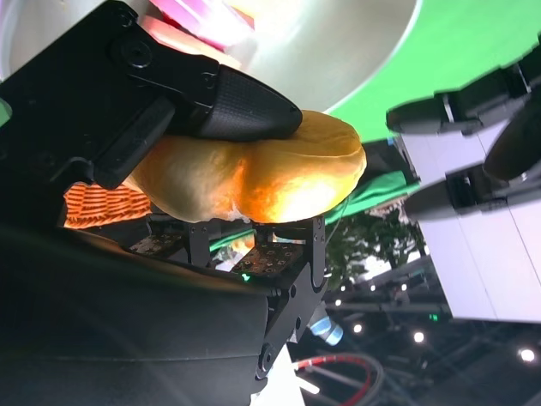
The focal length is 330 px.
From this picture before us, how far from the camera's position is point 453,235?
2.281m

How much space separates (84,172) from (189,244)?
65 mm

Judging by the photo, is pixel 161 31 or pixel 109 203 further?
pixel 109 203

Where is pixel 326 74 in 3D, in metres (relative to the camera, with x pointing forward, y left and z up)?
(0.262, -0.044, 0.102)

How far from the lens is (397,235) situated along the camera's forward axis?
4063 millimetres

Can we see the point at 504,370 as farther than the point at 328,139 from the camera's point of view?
Yes

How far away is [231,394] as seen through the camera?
7.0cm

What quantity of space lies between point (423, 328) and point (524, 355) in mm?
1448

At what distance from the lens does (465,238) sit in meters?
2.209

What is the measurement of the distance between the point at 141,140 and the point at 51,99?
0.66 inches

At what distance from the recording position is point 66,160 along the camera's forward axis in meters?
0.060

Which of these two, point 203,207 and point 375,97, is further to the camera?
point 375,97

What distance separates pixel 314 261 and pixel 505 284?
8.037 ft

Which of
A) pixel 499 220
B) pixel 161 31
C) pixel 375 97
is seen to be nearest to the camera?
pixel 161 31

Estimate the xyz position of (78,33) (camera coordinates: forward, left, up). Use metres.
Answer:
(0.065, 0.038, 0.033)

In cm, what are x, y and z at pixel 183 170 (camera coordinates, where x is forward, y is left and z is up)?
(8.5, 2.2, 0.8)

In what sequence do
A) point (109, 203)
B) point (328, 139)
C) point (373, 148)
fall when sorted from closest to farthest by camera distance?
point (328, 139), point (109, 203), point (373, 148)

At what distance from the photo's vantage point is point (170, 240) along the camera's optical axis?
0.416ft

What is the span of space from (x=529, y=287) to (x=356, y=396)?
3119mm

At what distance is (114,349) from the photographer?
0.170ft

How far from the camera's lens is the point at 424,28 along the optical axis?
370 millimetres

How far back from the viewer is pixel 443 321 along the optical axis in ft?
15.490

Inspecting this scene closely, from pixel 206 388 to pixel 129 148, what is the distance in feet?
0.163
